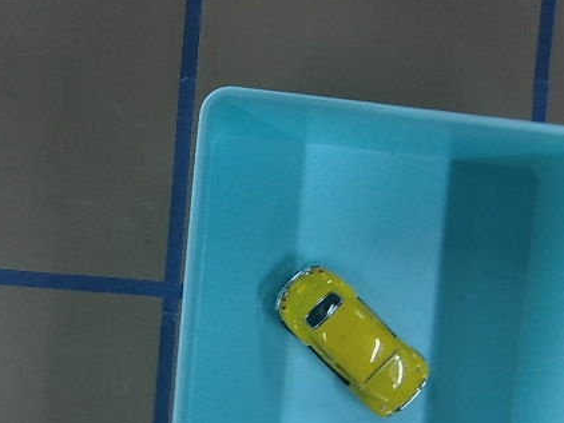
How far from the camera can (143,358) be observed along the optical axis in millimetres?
395

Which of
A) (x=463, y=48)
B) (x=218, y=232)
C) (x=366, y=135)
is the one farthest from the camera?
(x=463, y=48)

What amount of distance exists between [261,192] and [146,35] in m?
0.124

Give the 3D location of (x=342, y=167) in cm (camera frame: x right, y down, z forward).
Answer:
(4.0, -2.9, 41.1)

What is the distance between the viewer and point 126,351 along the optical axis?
15.48 inches

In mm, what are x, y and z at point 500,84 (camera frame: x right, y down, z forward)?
(146, -85, 428)

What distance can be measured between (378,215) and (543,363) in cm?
14.5

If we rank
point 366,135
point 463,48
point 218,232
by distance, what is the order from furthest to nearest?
point 463,48
point 218,232
point 366,135

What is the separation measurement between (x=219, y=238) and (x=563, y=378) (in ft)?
0.770

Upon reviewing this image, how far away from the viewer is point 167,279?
396mm

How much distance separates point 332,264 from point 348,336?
0.182ft

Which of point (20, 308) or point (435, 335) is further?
point (435, 335)

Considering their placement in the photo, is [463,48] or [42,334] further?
[463,48]

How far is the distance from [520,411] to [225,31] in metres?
0.322

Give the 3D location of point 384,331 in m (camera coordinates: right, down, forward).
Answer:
(0.062, 0.073, 0.381)

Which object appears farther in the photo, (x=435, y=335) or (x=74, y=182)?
(x=435, y=335)

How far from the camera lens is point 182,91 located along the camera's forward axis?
0.396 meters

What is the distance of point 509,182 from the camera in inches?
16.96

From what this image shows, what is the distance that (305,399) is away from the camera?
40.9 centimetres

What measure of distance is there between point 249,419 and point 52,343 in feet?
0.447

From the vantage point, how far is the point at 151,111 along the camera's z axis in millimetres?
393

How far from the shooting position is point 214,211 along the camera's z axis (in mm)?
397

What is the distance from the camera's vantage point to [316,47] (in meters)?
0.409
